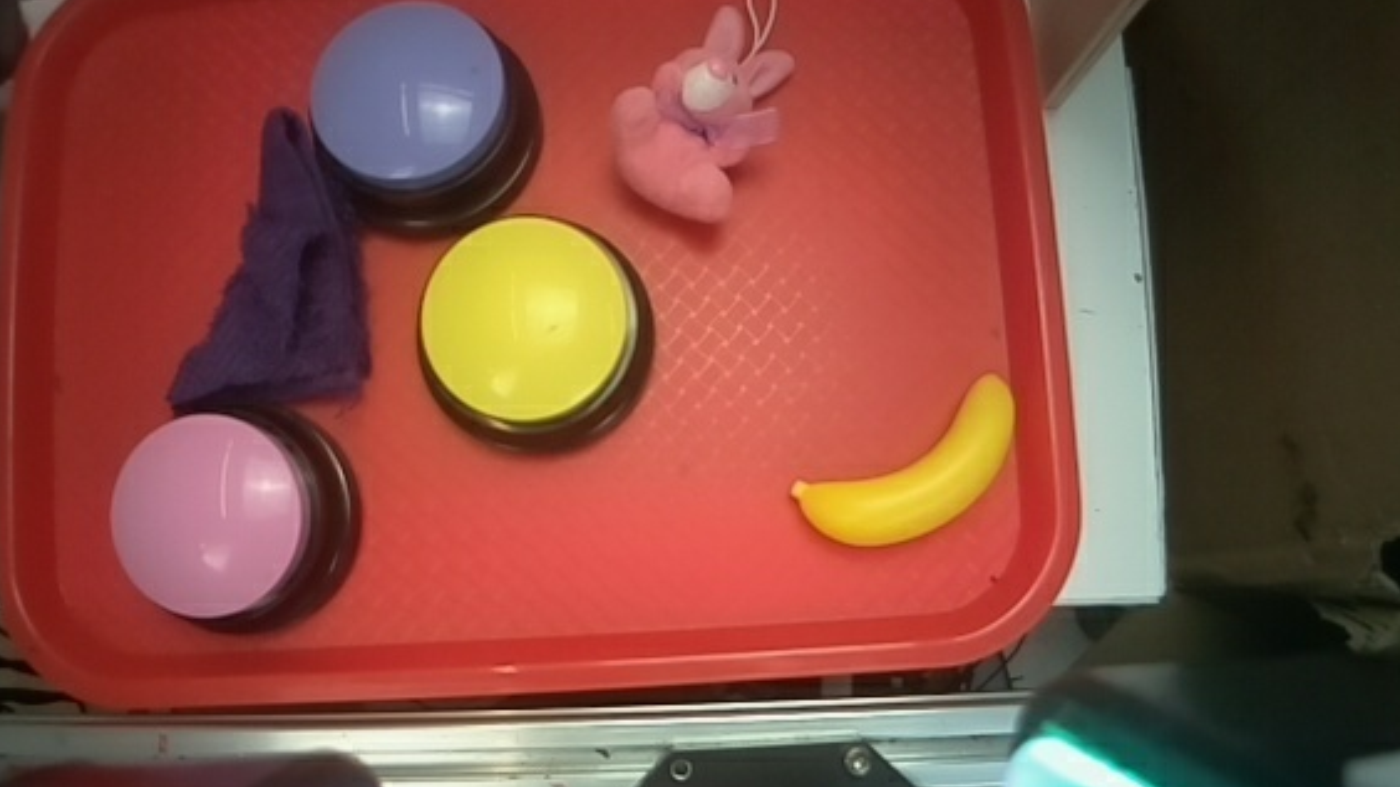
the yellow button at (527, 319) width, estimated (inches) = 2.9
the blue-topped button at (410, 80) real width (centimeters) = 7.1
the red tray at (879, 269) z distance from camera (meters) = 0.320
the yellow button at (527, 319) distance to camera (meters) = 0.279
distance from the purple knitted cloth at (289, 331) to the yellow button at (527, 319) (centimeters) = 9.4
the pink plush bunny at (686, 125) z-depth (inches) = 11.5
